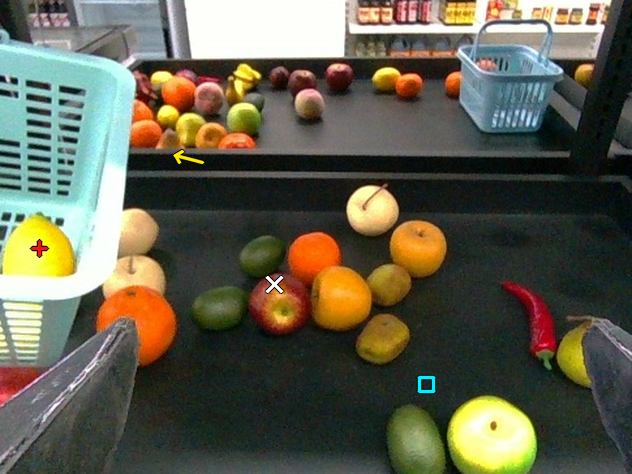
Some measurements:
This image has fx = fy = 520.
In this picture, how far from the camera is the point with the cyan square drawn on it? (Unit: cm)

62.6

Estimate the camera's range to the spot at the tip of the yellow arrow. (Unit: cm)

105.1

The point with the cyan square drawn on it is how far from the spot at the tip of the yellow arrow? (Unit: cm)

68.9

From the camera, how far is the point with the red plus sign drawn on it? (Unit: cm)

50.1

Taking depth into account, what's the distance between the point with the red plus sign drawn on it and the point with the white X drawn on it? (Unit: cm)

29.3

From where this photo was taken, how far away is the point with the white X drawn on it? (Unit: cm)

69.5

